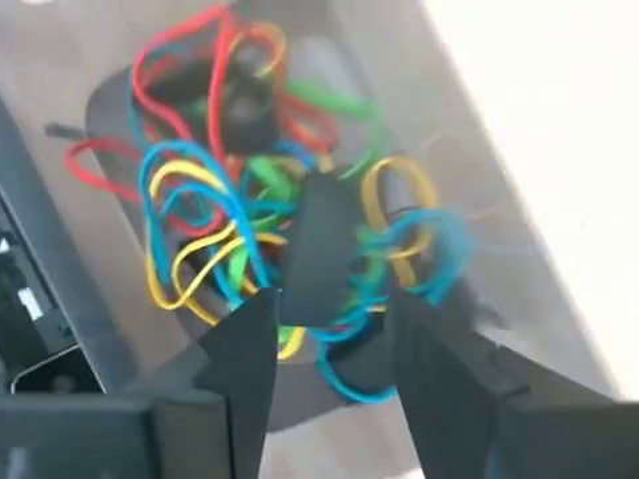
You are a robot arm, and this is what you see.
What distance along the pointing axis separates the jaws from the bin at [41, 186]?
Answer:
Approx. 99mm.
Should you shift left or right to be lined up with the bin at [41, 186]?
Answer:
Left.
